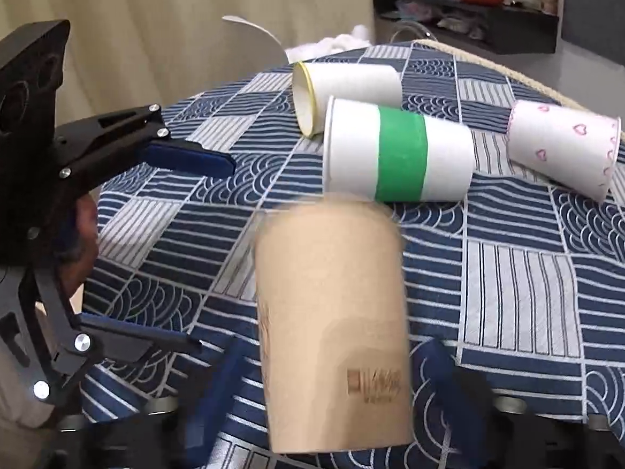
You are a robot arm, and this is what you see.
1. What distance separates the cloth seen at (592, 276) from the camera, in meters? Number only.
0.160
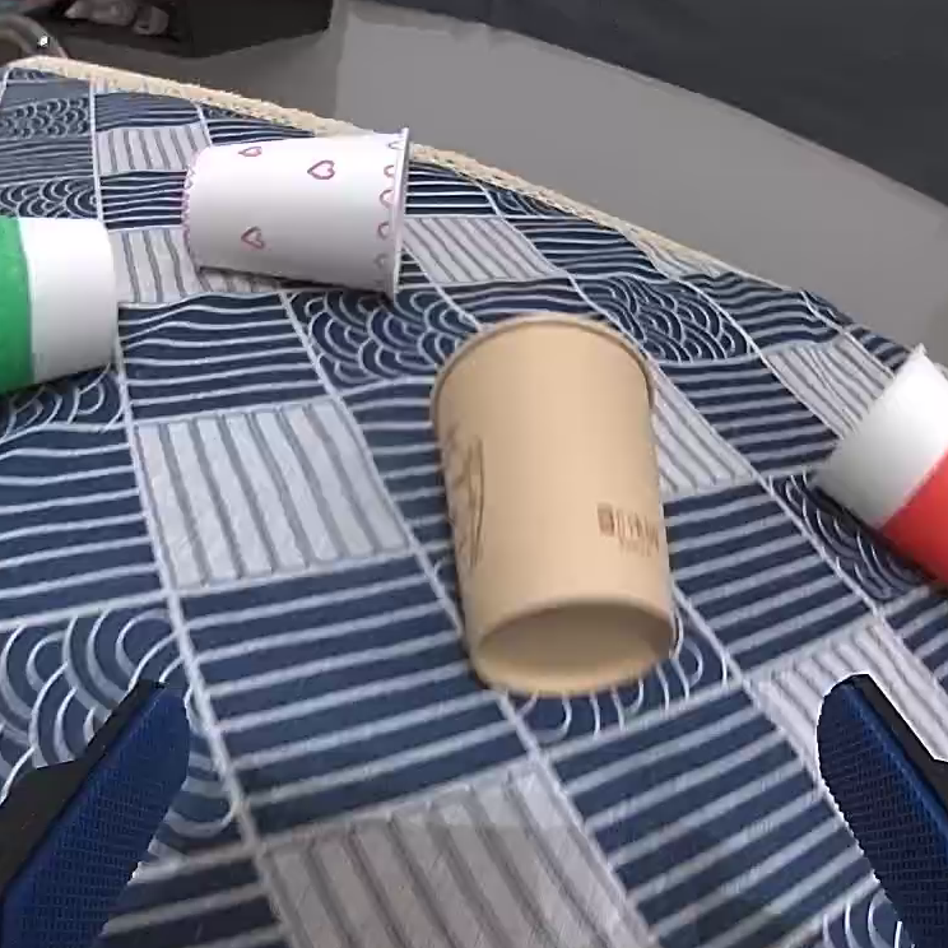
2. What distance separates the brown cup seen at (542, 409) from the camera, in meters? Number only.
0.198
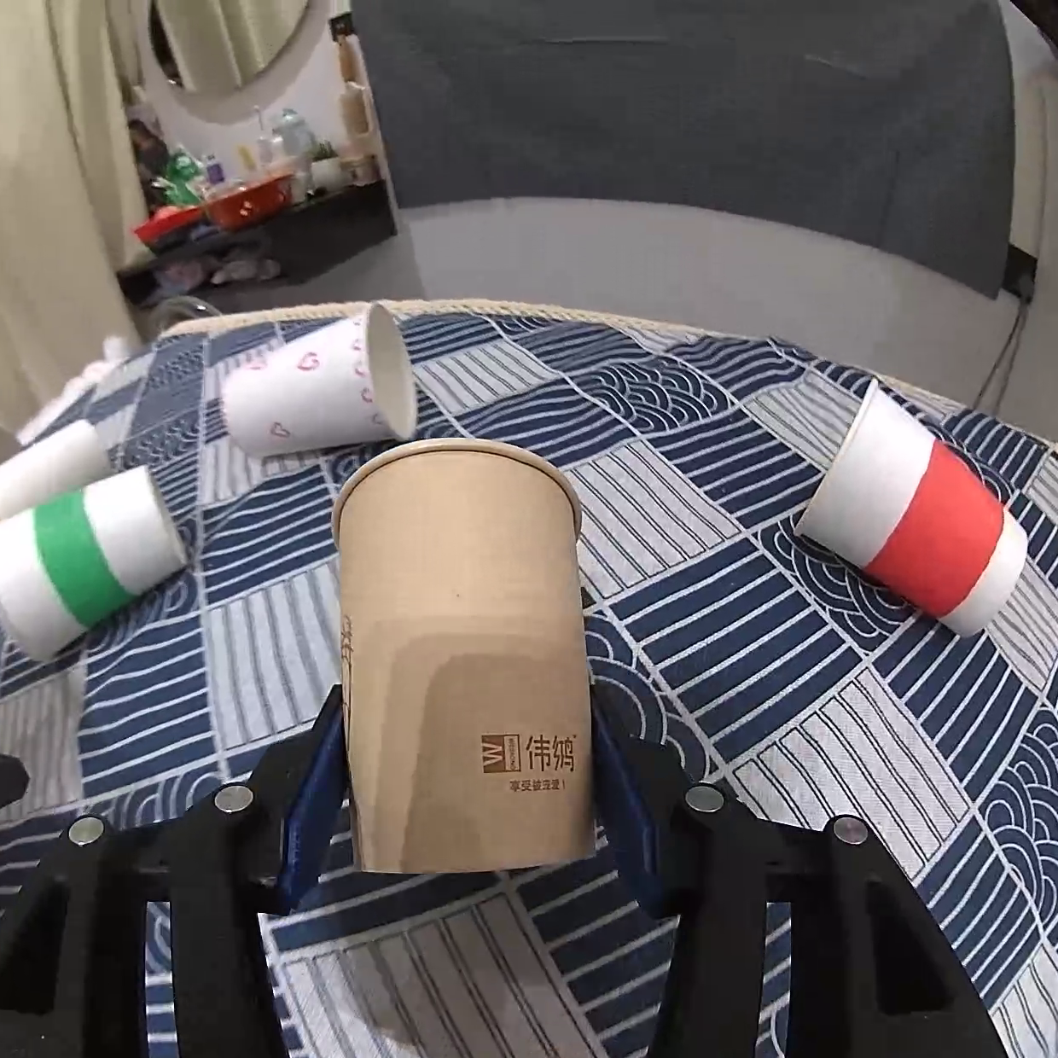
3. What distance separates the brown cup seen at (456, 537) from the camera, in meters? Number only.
0.104
